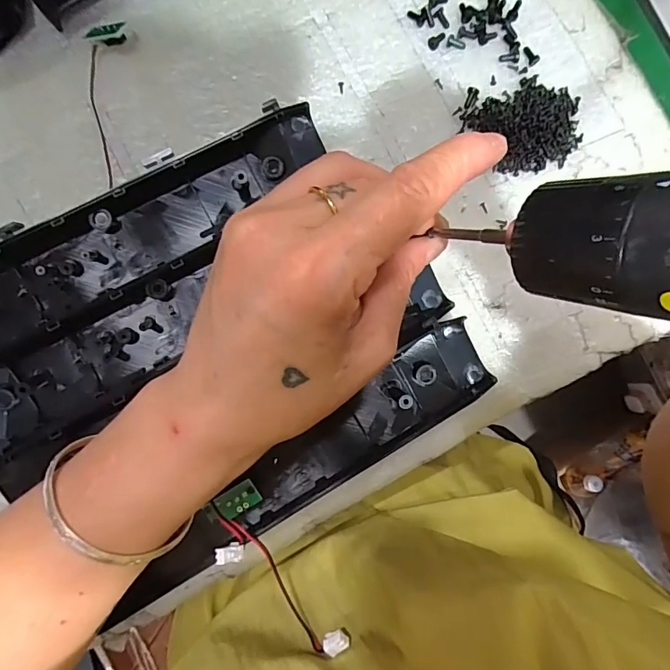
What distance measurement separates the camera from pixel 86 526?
0.516 feet

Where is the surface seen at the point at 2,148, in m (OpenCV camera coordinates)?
(-0.198, -0.111, 0.268)

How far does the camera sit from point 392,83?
29.5 cm

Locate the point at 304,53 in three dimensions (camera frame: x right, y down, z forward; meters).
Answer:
(-0.020, -0.181, 0.290)

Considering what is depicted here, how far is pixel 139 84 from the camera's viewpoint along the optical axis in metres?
0.28

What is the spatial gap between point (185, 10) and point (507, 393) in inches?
12.41

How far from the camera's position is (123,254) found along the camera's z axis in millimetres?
268

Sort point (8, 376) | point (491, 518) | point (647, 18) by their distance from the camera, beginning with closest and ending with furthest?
point (8, 376) → point (491, 518) → point (647, 18)

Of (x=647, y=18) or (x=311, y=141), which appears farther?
(x=647, y=18)

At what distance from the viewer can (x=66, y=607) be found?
16.2 centimetres

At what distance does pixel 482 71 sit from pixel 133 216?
242 mm

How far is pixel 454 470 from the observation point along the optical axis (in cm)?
34.3

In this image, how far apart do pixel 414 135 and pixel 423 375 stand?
0.509ft

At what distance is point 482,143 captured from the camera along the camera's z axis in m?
0.14

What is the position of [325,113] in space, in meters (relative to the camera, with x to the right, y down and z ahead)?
(-0.006, -0.142, 0.289)

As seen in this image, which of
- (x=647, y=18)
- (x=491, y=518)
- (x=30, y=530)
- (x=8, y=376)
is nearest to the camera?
(x=30, y=530)

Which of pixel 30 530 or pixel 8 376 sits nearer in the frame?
pixel 30 530

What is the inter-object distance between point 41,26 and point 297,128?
0.532 ft

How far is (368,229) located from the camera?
12.4cm

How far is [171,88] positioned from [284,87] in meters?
0.07

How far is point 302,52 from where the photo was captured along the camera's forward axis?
291 millimetres

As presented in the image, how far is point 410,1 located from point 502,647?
35.5 centimetres

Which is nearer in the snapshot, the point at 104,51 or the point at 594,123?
the point at 104,51
